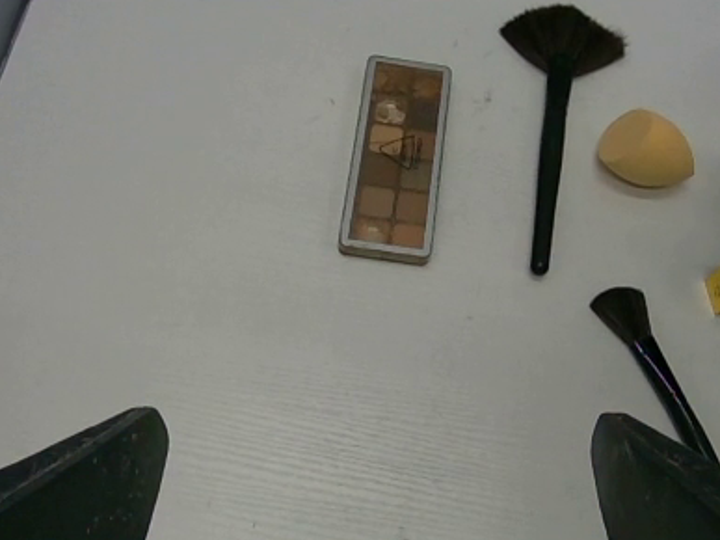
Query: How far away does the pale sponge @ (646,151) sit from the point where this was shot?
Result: Roughly 403 mm
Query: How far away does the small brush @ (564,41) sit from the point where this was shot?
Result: Roughly 451 mm
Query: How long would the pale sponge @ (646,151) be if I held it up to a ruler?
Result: Roughly 56 mm
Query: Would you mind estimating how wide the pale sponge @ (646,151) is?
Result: Roughly 39 mm
